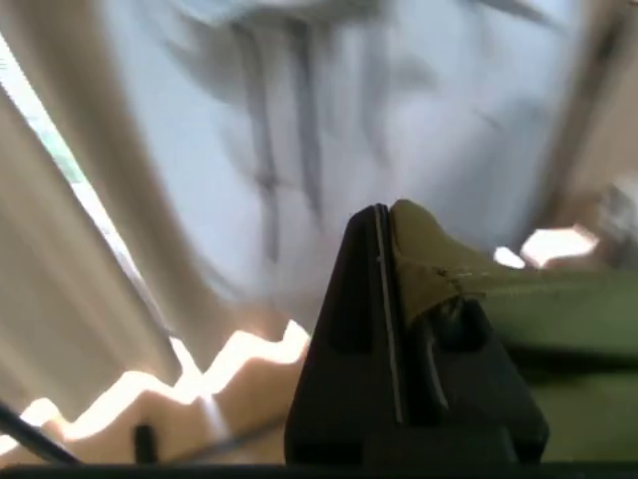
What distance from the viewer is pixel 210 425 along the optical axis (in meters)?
0.904

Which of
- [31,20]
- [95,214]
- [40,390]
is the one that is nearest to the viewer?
[31,20]

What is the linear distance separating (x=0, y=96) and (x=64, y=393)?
57.1 cm

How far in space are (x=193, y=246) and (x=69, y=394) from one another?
15.85 inches

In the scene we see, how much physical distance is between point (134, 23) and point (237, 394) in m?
0.737

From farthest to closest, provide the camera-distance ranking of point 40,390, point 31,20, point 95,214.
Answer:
1. point 40,390
2. point 95,214
3. point 31,20

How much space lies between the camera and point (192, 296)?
29.02 inches

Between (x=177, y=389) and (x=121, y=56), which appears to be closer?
(x=121, y=56)

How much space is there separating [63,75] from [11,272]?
12.37 inches

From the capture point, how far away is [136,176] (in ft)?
1.848

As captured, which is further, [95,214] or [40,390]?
[40,390]

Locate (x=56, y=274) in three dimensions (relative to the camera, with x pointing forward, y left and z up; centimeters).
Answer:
(63.5, 36.6, -4.9)

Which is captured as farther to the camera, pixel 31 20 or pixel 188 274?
pixel 188 274

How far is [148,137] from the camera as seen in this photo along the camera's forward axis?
0.535 metres

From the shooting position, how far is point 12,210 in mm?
550

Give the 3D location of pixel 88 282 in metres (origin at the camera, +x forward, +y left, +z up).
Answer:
(0.651, 0.331, -0.063)

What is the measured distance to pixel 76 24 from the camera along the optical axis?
436 millimetres

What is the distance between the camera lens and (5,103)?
18.05 inches

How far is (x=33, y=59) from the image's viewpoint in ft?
1.447

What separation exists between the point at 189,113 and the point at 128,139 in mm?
76

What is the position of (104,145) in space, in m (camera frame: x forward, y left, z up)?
(0.522, 0.247, 0.109)

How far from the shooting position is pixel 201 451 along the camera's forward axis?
2.856 feet

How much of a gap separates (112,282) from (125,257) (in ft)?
0.169
